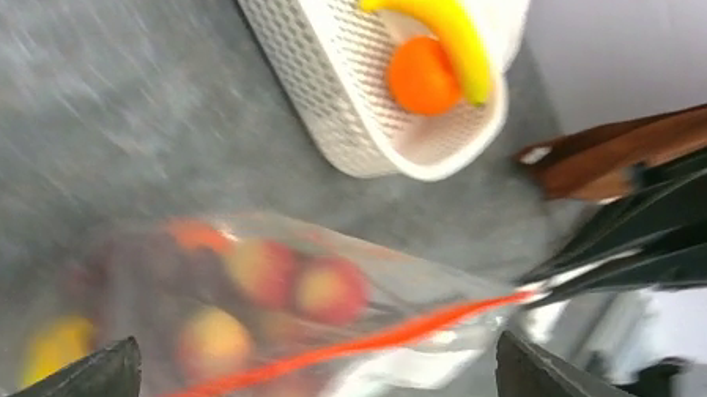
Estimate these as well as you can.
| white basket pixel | (299,48) |
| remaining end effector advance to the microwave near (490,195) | Not in frame |
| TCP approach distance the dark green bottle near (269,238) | Not found |
